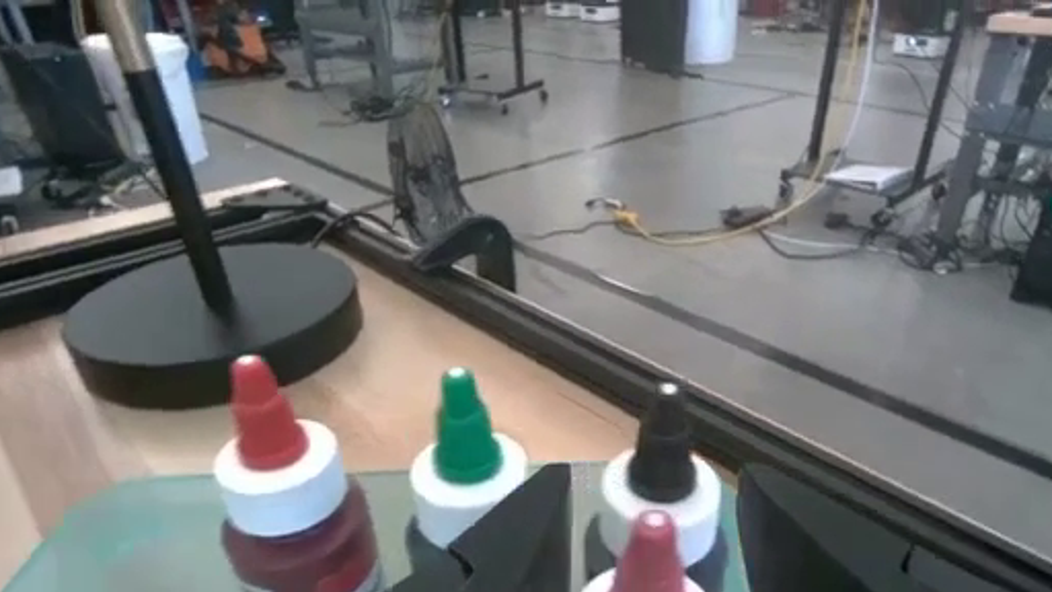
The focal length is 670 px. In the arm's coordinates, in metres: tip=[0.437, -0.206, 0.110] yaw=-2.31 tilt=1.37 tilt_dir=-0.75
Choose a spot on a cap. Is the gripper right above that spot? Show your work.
Cap: at (648, 558)
Spot straight below the gripper: (652, 522)
Gap right in the picture ≈ 0.000 m
Gap up in the picture ≈ -0.004 m
Picture right, in the arm's axes = (cos(yaw), sin(yaw)) = (cos(-2.31), sin(-2.31)) = (-0.674, -0.739)
Picture up, in the arm's axes = (-sin(yaw), cos(yaw)) = (0.739, -0.674)
Move = gap right * picture right + gap up * picture up = 0.000 * (-0.674, -0.739) + (-0.004) * (0.739, -0.674) = (-0.003, 0.003) m
Target = tip + move = (0.437, -0.206) + (-0.003, 0.003) = (0.434, -0.203) m
Distance to move = sqrt((-0.003)^2 + 0.003^2) = 0.004 m
Lined up (within 0.02 m)? 0.004 < 0.02, so yes
